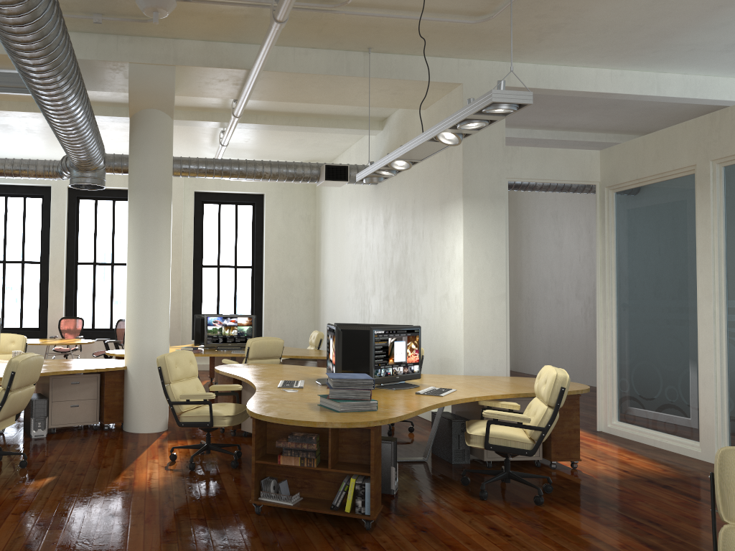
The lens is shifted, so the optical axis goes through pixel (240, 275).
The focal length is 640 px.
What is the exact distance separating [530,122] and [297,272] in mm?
5821

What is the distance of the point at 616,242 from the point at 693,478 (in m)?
3.00

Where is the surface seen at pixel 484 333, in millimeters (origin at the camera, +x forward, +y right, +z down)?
(7495, 2871, 680)

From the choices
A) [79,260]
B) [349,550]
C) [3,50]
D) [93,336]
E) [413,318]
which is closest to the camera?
[349,550]

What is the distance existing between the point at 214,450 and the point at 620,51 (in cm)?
639

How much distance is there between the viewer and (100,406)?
7373mm

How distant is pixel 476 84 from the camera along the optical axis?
25.0 feet

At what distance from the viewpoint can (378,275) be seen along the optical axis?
33.8ft

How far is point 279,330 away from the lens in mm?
14186

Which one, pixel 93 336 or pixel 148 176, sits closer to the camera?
pixel 148 176

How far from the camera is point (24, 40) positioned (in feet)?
14.9

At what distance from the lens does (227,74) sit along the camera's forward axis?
7.41m

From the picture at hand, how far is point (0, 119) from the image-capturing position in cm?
1043

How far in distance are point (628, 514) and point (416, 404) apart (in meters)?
1.67

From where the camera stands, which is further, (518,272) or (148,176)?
(518,272)

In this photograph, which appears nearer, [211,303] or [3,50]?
[3,50]

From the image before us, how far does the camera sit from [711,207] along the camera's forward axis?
6222 millimetres

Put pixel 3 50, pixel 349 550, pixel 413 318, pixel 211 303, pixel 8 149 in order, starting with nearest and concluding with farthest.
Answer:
pixel 349 550 → pixel 3 50 → pixel 413 318 → pixel 8 149 → pixel 211 303

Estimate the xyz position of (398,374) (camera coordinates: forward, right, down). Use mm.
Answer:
(5813, 1446, 908)

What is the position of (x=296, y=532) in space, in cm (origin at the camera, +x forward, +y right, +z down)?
(413, 36, 167)

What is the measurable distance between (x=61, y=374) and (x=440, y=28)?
5619mm

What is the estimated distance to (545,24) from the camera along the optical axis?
6638 millimetres

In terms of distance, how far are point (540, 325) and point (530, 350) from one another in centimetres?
68
